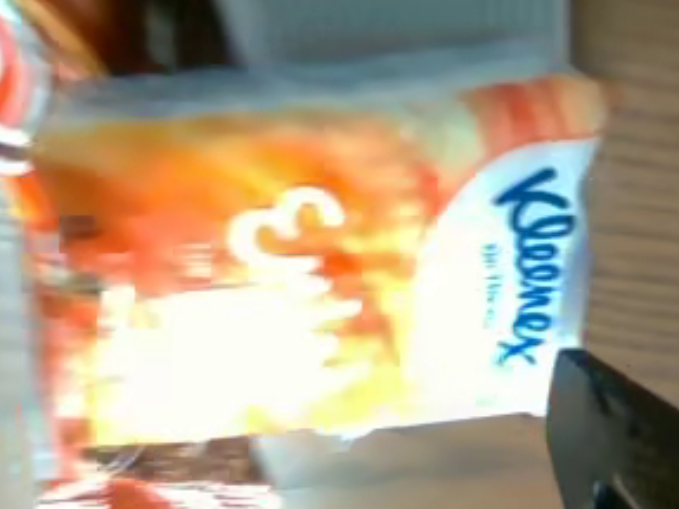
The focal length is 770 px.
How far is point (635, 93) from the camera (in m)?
0.14
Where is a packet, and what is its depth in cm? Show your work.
Position in the image: (308, 259)
Edges: (36, 306), (582, 275)
Size in the image = sqrt((582 - 36)**2 + (306 - 275)**2) = 547 px
True size ~ 7.2 cm
Distance from the camera = focal length * true size / size in the image = 770 * 7.2 / 547 = 10.1 cm
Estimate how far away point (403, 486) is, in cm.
19.8
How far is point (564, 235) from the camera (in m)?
0.10
